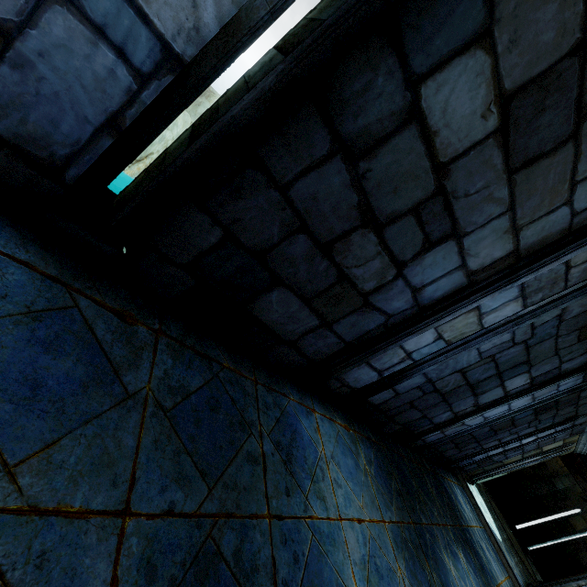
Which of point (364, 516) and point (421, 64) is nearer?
point (421, 64)

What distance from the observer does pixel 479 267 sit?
276cm

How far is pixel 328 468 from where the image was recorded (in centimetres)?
306

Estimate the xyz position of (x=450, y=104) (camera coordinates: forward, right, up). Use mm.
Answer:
(1725, 924, 1113)

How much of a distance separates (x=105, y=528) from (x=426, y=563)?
446 cm

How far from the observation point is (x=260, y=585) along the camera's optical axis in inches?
66.9

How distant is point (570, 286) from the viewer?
327 cm

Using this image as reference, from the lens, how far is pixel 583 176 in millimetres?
2271

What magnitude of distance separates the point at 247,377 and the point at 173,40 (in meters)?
2.36

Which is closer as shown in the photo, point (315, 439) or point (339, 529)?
point (339, 529)

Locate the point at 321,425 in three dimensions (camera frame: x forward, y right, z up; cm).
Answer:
(344, 33, -154)

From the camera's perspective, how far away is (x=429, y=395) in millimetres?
4676

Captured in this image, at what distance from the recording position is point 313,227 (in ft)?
6.99

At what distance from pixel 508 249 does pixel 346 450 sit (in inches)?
112

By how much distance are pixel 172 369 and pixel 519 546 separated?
68.5ft

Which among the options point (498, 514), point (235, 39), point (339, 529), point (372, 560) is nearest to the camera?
point (235, 39)

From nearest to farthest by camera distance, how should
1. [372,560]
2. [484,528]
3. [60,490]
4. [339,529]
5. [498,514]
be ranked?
[60,490]
[339,529]
[372,560]
[484,528]
[498,514]

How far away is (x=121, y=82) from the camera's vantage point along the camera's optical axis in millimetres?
1381

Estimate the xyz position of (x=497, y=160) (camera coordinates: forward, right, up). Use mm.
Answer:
(2027, 1410, 922)

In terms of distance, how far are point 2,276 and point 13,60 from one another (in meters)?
0.96

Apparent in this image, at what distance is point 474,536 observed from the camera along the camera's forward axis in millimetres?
7145

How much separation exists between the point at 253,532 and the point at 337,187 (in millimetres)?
2282
